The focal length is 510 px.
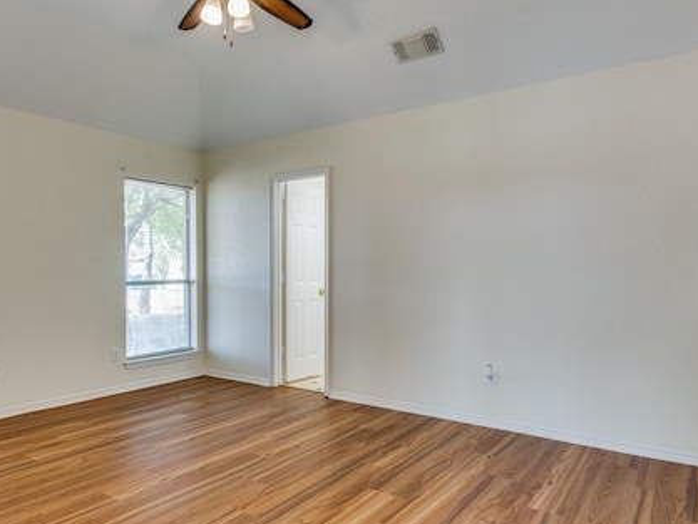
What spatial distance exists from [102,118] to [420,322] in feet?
10.7

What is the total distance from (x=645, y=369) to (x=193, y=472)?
9.31 ft

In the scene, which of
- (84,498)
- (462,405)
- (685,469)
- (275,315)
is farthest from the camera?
(275,315)

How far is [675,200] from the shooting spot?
3.31m

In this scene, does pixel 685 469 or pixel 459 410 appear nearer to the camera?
pixel 685 469

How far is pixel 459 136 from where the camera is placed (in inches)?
159

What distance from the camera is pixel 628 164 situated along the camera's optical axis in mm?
3430

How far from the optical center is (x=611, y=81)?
349cm

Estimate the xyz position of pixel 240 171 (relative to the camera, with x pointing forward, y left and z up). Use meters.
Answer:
(5.19, 1.15, 0.94)

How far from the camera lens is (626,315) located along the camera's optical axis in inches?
135

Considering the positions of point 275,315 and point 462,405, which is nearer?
point 462,405

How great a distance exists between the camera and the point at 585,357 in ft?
11.6

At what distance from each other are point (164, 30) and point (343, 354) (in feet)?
9.86

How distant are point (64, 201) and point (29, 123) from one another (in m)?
0.68

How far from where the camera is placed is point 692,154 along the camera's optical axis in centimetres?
327

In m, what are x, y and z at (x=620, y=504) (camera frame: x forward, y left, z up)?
(2.69, -1.34, -1.22)

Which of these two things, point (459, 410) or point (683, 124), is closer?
point (683, 124)

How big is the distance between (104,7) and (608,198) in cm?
355

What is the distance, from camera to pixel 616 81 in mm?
3475

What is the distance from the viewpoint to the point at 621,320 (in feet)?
11.3

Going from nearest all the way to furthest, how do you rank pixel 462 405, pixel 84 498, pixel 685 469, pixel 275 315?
pixel 84 498 → pixel 685 469 → pixel 462 405 → pixel 275 315

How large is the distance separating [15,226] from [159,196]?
152cm

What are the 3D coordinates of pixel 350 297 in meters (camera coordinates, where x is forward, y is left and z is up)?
(4.53, 0.00, -0.32)
